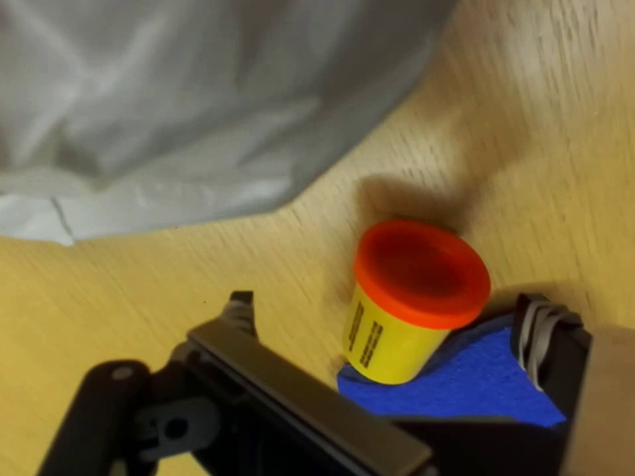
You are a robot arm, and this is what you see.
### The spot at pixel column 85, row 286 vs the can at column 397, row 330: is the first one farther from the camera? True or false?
true

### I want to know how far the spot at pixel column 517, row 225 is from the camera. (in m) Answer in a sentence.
Seen from the camera, the spot at pixel column 517, row 225 lies at a depth of 0.199 m.

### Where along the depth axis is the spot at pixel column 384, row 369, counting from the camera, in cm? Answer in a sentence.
In this image, the depth of the spot at pixel column 384, row 369 is roughly 19.7 cm.

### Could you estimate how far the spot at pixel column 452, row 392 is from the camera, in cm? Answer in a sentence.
The spot at pixel column 452, row 392 has a depth from the camera of 21.9 cm.

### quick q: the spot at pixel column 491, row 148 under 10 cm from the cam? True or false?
false

